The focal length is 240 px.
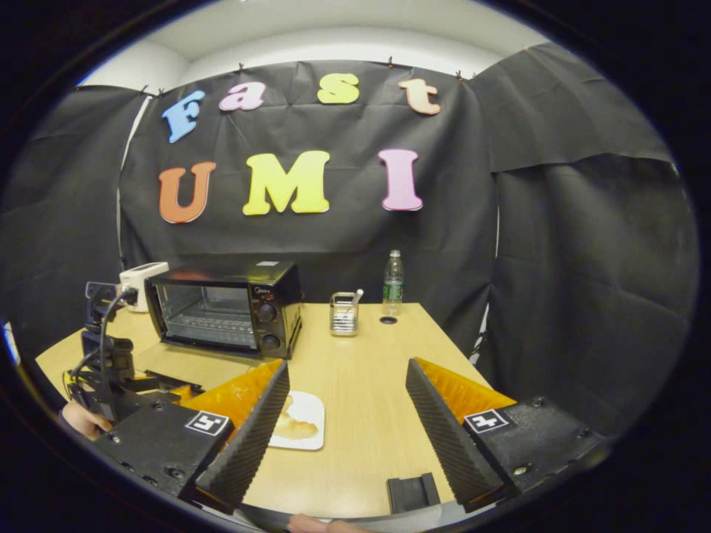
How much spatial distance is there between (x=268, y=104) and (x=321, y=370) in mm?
1236

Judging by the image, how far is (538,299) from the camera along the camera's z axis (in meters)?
0.666

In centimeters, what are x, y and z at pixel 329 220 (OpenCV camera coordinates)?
(-10.0, -20.9, 92.5)

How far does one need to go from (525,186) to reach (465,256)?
434 millimetres

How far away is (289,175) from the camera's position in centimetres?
89.6

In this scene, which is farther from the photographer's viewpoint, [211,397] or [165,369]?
[165,369]

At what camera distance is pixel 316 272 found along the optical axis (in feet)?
3.093

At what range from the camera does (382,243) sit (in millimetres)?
934

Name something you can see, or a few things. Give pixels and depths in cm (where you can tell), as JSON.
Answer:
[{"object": "pastry", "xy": [293, 426], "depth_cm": 25.2}, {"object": "water bottle", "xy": [392, 283]}, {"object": "small black block", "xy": [413, 492]}, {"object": "wire utensil holder", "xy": [343, 314]}, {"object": "oven", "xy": [224, 307], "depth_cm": 60.2}]

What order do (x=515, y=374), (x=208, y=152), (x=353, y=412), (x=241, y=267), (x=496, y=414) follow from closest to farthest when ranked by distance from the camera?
(x=496, y=414)
(x=353, y=412)
(x=241, y=267)
(x=515, y=374)
(x=208, y=152)

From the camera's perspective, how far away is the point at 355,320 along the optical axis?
603 mm

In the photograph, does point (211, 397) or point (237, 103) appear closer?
point (211, 397)

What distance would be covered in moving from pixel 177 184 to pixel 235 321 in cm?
84.7

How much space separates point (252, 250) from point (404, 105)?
1042mm

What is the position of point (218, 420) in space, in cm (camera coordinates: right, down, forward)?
(-5.2, 6.7, 6.1)

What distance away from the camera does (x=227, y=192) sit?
0.862 m

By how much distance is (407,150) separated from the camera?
88.8cm

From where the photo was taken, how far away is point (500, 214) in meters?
0.874
